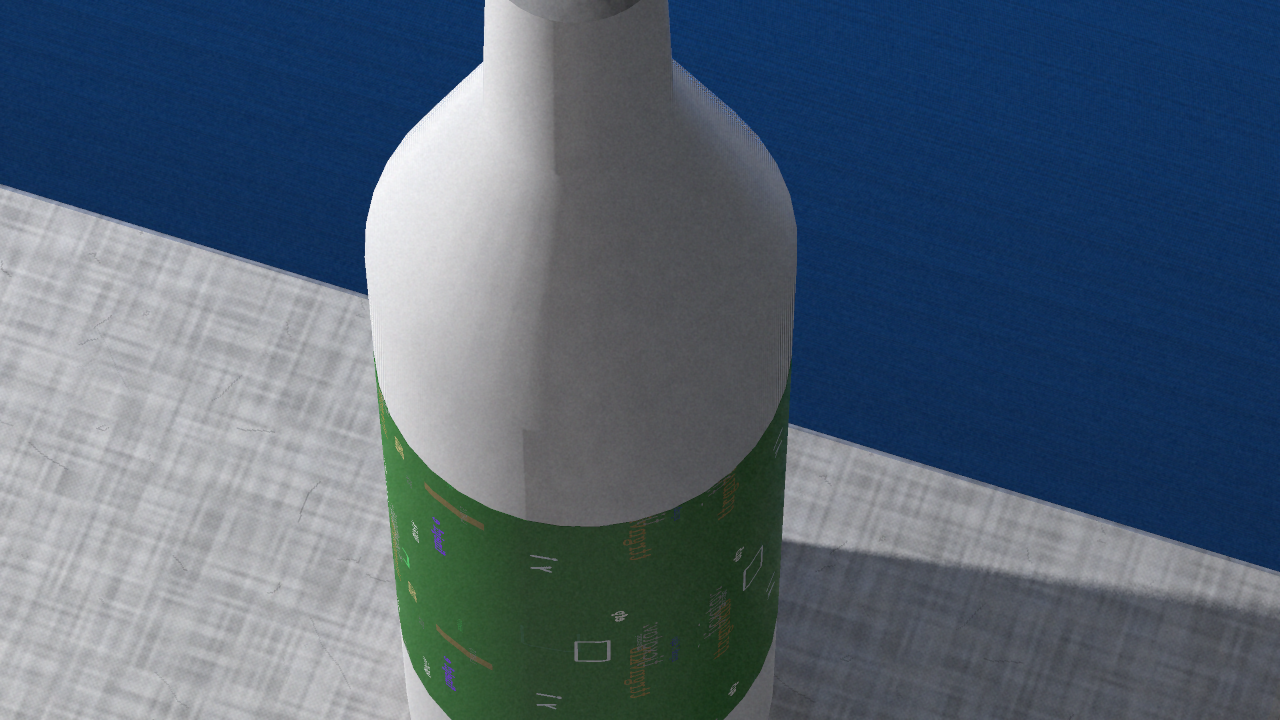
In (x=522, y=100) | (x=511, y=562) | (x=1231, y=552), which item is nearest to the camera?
(x=522, y=100)

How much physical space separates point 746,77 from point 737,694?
680mm

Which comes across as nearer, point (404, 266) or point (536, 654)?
point (404, 266)

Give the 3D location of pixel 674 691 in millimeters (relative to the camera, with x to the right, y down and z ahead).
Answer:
(7, 64, 998)

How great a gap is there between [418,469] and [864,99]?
75.1 centimetres

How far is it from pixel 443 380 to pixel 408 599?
116 mm

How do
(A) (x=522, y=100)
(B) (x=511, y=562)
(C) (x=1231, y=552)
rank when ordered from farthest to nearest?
1. (C) (x=1231, y=552)
2. (B) (x=511, y=562)
3. (A) (x=522, y=100)

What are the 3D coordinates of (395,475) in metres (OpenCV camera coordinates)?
(-0.045, 0.021, 0.957)

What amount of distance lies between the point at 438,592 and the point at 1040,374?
2.742 feet

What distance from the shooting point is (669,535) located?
93.5 centimetres

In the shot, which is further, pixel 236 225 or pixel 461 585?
pixel 236 225

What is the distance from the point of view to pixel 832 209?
174.1cm

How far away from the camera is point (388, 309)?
2.955 ft

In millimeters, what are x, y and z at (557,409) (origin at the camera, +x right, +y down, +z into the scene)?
(-14, 8, 890)

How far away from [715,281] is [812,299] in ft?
3.009

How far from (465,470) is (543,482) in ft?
0.053

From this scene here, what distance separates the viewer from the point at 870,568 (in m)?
1.087

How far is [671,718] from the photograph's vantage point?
3.309 feet

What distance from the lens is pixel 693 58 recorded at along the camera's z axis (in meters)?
1.686

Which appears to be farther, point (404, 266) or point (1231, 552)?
point (1231, 552)

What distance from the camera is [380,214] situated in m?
0.906

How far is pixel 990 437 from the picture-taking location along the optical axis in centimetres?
184.6

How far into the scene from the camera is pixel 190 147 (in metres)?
1.858
